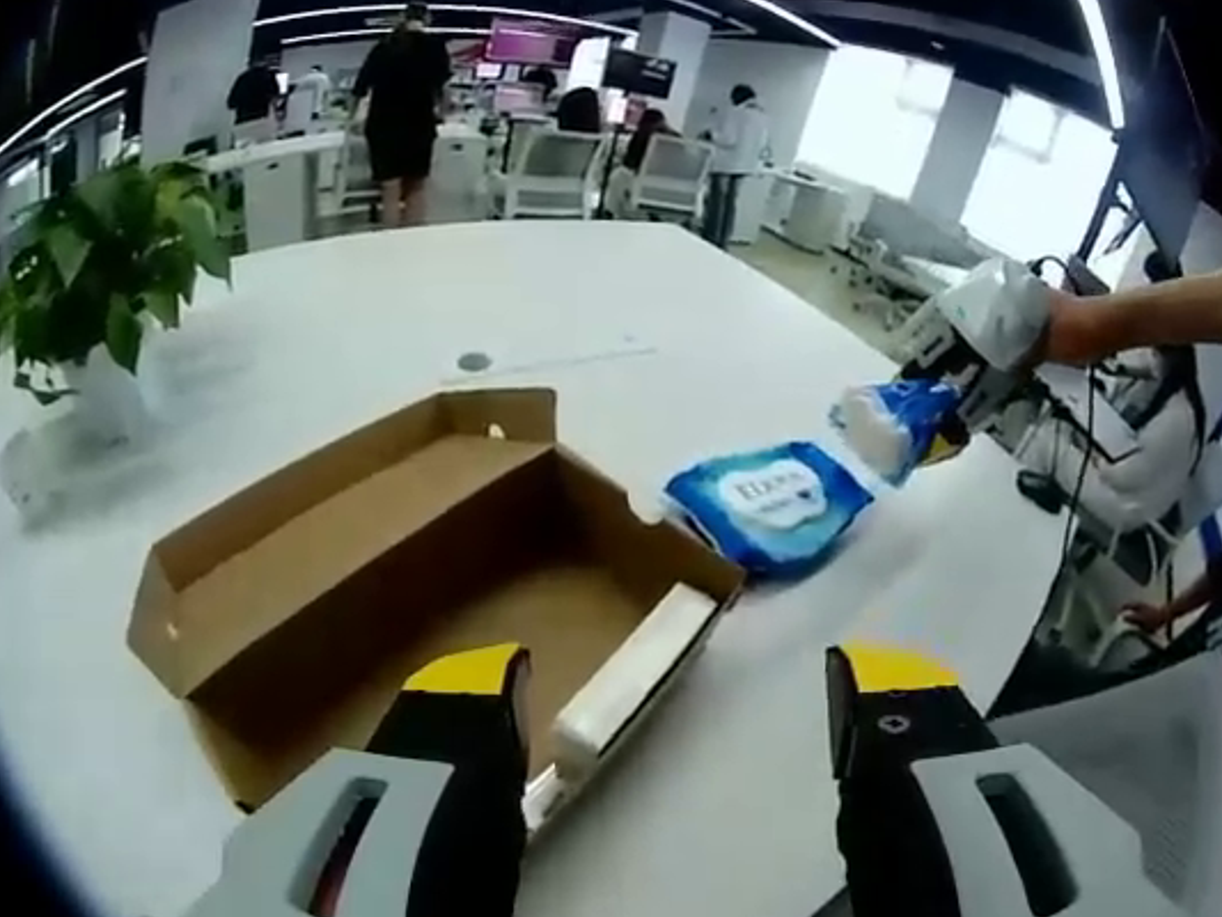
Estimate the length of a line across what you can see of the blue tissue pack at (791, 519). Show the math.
True span ≈ 12.2 cm
Edges: (729, 457), (826, 554)
Span in the image = √((826 − 729)² + (554 − 457)²) = 137 px
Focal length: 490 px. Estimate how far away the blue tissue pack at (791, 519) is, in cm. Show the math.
Distance = focal length × true span ÷ span in the image = 490 × 12.2 ÷ 137 = 43.6 cm
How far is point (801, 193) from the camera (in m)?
4.354
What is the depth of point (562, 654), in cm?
28.6
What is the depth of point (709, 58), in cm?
551.2
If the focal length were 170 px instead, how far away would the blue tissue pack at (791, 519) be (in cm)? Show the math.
Distance = focal length × true span ÷ span in the image = 170 × 12.2 ÷ 137 = 15.1 cm
